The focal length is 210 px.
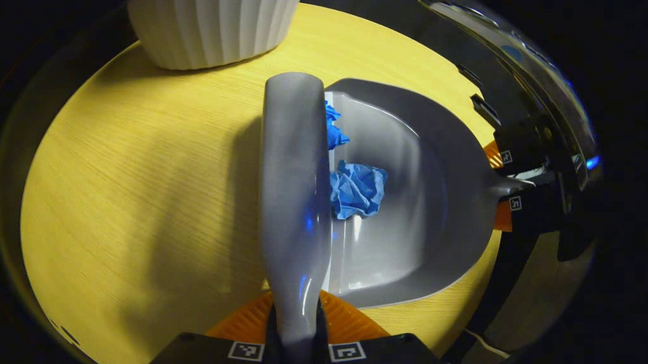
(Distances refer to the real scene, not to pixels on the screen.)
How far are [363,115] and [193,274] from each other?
0.738ft

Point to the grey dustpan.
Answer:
[408, 209]

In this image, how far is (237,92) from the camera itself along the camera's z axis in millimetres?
176

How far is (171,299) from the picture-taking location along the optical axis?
0.110 m

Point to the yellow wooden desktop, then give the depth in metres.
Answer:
(147,178), 0.133 metres

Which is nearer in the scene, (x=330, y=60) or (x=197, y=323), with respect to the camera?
(x=197, y=323)

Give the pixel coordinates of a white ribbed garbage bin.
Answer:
(216, 16)

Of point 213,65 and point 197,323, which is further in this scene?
point 213,65

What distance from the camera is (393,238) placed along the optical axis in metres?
0.163

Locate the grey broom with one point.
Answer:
[294,184]

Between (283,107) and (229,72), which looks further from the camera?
(229,72)

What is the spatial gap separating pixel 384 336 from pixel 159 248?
0.179 metres

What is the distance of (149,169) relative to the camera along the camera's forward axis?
0.135m

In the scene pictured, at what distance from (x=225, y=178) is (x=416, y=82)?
296 mm

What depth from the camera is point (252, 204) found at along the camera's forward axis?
151mm

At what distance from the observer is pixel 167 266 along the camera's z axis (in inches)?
4.65

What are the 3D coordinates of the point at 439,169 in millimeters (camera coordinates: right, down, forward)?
(127, -18, 197)

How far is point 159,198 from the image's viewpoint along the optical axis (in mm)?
132

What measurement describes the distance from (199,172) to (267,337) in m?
0.148

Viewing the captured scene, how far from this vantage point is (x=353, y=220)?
158mm

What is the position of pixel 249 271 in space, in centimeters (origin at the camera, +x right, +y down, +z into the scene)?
(-5.6, 7.8, 13.6)
